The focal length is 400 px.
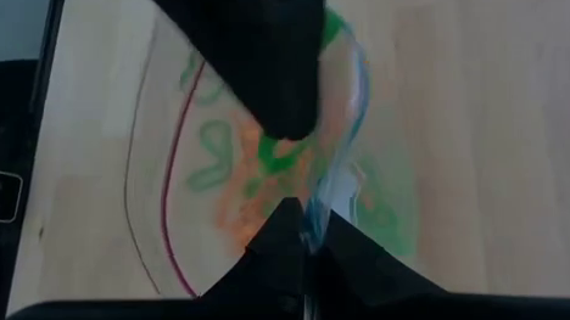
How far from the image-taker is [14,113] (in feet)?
1.23

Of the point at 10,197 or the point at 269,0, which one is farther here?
the point at 10,197

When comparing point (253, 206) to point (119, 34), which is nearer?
point (253, 206)

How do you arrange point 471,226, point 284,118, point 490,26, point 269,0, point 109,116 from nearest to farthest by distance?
1. point 269,0
2. point 284,118
3. point 471,226
4. point 490,26
5. point 109,116

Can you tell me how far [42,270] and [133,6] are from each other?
25.9 centimetres

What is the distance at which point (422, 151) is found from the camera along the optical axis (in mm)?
272

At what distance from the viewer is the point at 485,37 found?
0.28 m

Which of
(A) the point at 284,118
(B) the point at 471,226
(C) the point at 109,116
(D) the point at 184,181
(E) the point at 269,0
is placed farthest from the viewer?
(C) the point at 109,116

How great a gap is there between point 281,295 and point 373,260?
0.02m

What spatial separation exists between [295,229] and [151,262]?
10.15 inches

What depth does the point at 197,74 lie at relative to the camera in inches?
13.18

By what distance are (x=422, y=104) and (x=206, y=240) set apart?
7.30 inches

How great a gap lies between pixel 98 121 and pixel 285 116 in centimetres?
30.7

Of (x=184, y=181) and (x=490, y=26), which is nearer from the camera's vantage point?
(x=490, y=26)

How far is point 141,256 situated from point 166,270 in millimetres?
25

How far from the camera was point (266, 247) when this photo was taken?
73 mm

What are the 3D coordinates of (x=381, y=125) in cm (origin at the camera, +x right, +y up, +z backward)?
(6.8, 2.4, -28.3)

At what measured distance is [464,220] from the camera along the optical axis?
0.26 metres

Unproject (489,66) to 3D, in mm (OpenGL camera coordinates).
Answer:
(138, 64, -273)

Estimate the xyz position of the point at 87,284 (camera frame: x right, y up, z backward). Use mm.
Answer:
(-164, -103, -318)

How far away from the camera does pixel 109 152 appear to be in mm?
342

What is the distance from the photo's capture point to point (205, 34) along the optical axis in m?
0.09

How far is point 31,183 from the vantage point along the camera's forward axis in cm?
35.8
